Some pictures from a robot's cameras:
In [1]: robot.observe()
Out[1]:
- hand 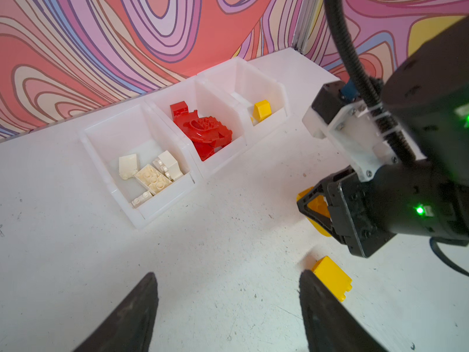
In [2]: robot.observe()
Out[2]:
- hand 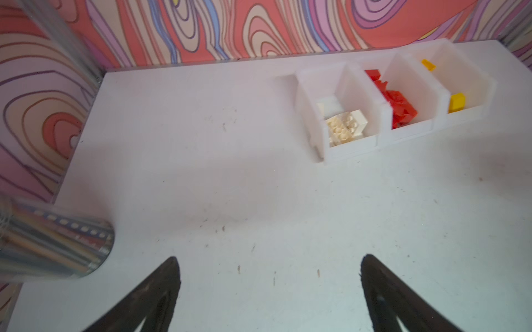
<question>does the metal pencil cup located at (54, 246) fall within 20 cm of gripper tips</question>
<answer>No.</answer>
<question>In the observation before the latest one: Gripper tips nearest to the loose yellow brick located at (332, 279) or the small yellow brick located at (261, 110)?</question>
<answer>The loose yellow brick.</answer>
